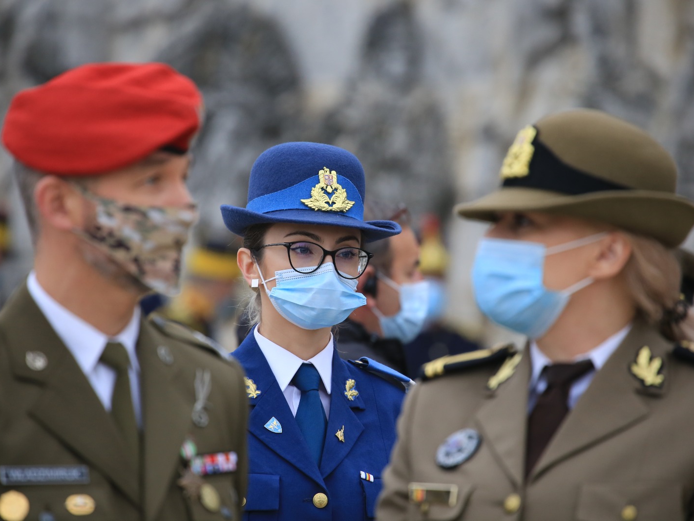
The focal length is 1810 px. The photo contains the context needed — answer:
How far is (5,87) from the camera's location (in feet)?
108

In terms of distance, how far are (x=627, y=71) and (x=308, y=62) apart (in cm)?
752

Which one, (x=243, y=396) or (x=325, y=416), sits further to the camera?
(x=325, y=416)

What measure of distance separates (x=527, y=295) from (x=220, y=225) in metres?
20.7

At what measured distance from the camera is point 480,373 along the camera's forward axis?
5.56 meters

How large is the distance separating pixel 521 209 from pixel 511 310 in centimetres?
34

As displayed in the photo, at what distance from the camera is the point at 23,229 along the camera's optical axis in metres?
29.9

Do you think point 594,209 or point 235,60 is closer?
point 594,209

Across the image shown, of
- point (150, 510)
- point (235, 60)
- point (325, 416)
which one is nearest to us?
point (150, 510)

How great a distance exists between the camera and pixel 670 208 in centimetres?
493

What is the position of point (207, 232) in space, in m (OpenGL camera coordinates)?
(-2.01, 0.40, -26.08)

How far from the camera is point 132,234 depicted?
4.56m

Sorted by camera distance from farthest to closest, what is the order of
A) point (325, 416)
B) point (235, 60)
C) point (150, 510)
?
1. point (235, 60)
2. point (325, 416)
3. point (150, 510)

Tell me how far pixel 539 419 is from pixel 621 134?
2.69 ft

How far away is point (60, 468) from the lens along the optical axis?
4.24 metres

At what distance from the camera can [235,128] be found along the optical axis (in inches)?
1103

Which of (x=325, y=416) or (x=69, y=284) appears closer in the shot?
(x=69, y=284)

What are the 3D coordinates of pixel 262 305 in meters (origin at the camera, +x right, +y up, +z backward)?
(-0.33, -0.18, -7.11)

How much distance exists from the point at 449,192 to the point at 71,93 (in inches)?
861

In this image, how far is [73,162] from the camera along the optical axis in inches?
173

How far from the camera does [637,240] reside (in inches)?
197

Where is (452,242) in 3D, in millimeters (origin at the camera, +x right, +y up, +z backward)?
(1507, 255, -25914)

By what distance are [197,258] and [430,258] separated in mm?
4414
